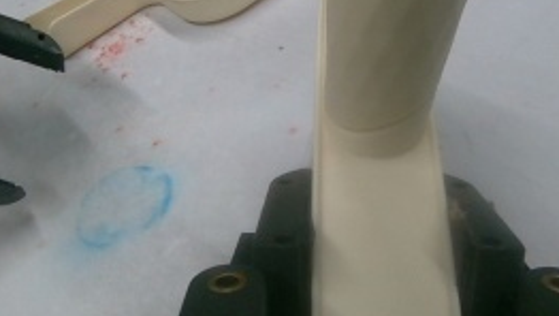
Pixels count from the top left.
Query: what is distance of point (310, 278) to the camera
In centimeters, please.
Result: 8.2
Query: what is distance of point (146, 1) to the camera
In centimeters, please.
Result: 32.8
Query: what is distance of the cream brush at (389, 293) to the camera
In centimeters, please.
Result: 7.9
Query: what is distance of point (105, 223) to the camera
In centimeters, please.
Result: 22.0
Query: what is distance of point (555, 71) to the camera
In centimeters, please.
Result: 19.5
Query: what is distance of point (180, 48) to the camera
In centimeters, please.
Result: 29.1
